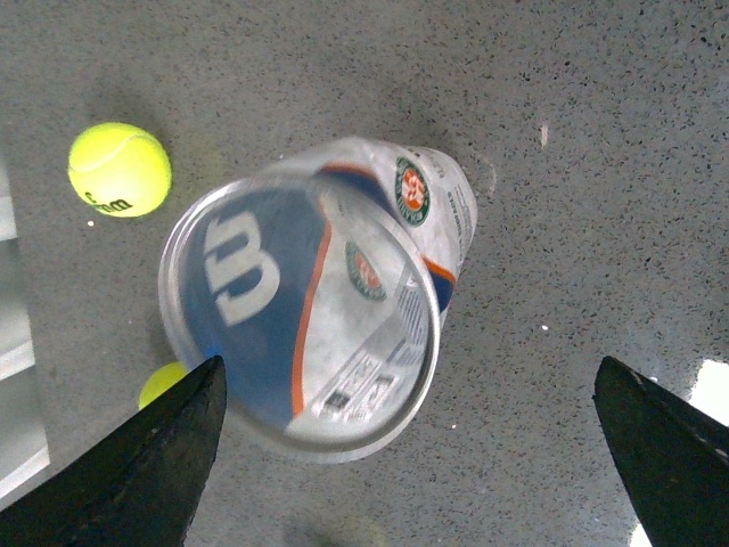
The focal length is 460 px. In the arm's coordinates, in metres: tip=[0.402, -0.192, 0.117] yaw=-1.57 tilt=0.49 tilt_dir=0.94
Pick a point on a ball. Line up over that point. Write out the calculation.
Ball: at (120, 171)
Going straight down, the gripper lands at: (505, 243)
Offset right in the picture ~ -0.253 m
Offset up in the picture ~ 0.039 m
Picture right, in the arm's axes = (cos(yaw), sin(yaw)) = (cos(-1.57), sin(-1.57)) = (0.001, -1.000)
Picture up, in the arm's axes = (-sin(yaw), cos(yaw)) = (1.000, 0.001)
Move = offset right * picture right + offset up * picture up = -0.253 * (0.001, -1.000) + 0.039 * (1.000, 0.001) = (0.039, 0.253) m
New position = tip + move = (0.402, -0.192) + (0.039, 0.253) = (0.441, 0.061) m
Length of the move = sqrt(0.039**2 + 0.253**2) = 0.256 m
Lined up before the move (within 0.02 m)? 0.256 >= 0.02, so no
